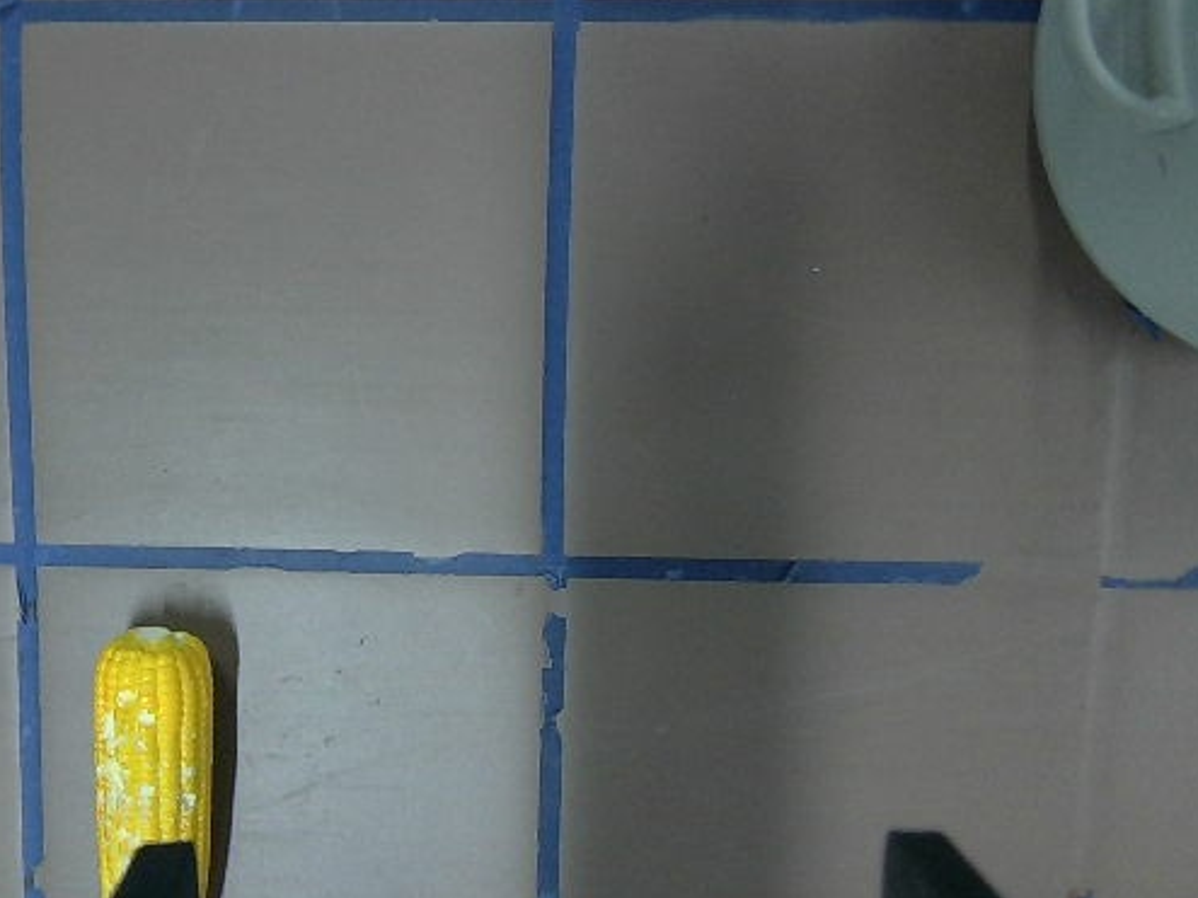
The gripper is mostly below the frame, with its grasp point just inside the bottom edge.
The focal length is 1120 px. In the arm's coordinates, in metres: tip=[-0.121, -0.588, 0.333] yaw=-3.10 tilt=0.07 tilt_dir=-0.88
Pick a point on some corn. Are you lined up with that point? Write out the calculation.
Corn: pixel (156, 674)
Going straight down, the gripper lands at: (511, 547)
Offset right in the picture ≈ -0.149 m
Offset up in the picture ≈ -0.046 m
Picture right, in the arm's axes = (cos(yaw), sin(yaw)) = (cos(-3.10), sin(-3.10)) = (-0.999, -0.042)
Picture up, in the arm's axes = (-sin(yaw), cos(yaw)) = (0.042, -0.999)
Move = offset right × picture right + offset up × picture up = -0.149 × (-0.999, -0.042) + (-0.046) × (0.042, -0.999) = (0.147, 0.052) m
Goal = tip + move = (-0.121, -0.588) + (0.147, 0.052) = (0.026, -0.536) m
Length of the move = √(0.147² + 0.052²) = 0.156 m
Lined up (within 0.02 m)? 0.156 ≥ 0.02, so no
